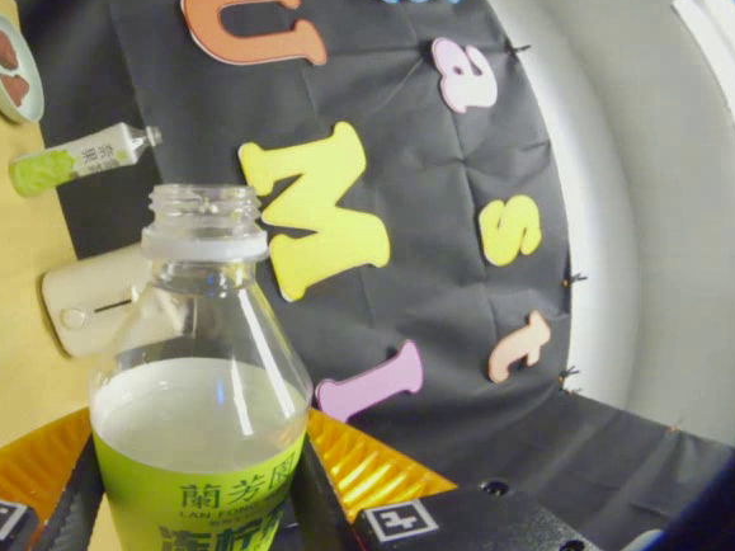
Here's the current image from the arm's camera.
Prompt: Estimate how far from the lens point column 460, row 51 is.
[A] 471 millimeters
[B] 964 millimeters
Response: B

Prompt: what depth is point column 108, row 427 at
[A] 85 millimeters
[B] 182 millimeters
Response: A

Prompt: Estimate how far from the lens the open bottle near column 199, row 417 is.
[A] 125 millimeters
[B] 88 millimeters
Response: B

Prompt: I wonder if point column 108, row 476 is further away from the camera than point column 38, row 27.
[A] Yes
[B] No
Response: B

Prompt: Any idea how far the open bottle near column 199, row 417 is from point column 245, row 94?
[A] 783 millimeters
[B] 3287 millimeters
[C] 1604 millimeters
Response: A

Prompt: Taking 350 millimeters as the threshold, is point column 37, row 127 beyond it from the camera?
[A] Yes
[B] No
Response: A

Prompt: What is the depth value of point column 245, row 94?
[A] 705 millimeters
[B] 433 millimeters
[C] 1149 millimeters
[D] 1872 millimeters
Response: A

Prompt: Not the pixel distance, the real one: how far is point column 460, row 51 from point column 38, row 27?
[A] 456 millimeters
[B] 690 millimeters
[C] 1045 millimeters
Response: C

